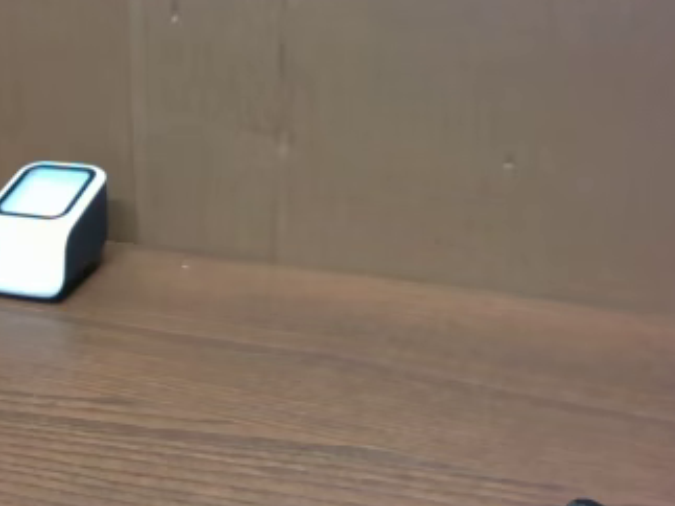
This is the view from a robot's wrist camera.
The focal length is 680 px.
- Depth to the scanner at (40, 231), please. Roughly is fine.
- It's about 53 centimeters away.
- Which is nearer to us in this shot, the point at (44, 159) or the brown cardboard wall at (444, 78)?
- The brown cardboard wall at (444, 78) sits closer.
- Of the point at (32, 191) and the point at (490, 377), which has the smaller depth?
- The point at (490, 377) is nearer the lens.
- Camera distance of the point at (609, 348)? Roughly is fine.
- That's 55 centimeters.
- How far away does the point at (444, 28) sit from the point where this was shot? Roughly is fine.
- The camera is 56 centimeters from the point at (444, 28).
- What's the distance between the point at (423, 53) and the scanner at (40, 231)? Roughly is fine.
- ~34 centimeters
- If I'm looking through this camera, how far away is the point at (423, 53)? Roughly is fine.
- Its depth is about 57 centimeters.
